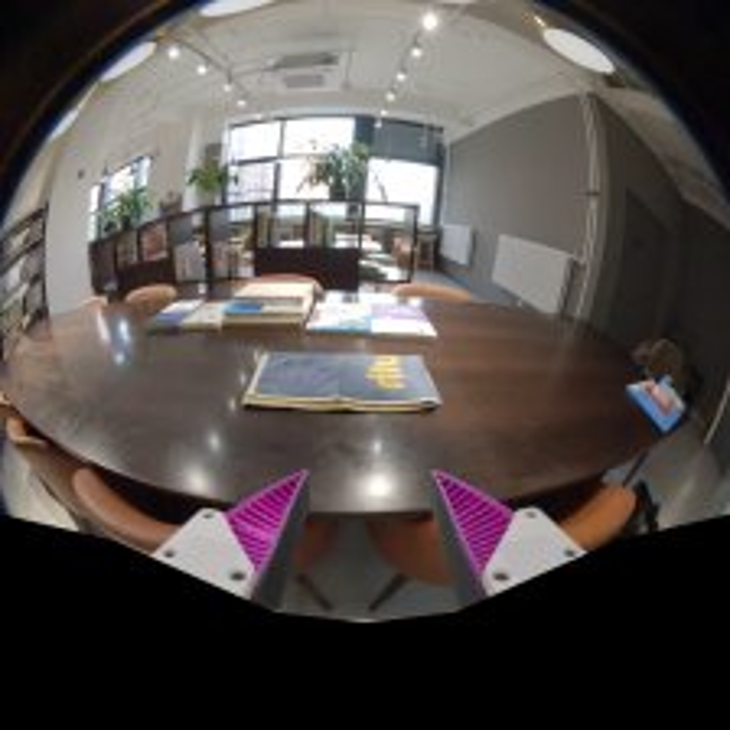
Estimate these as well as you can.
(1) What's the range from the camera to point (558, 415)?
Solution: I'd estimate 0.52 metres.
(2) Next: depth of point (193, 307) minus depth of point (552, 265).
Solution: -1.41 metres, approximately.
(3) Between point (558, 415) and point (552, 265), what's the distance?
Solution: That's roughly 2.53 metres.
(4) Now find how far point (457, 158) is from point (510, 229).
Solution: Estimated: 2.49 metres.
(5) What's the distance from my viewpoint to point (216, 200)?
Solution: Roughly 5.23 metres.
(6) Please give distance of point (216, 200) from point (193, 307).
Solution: Approximately 6.40 metres.
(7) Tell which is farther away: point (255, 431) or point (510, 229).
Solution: Point (510, 229), it's more distant.
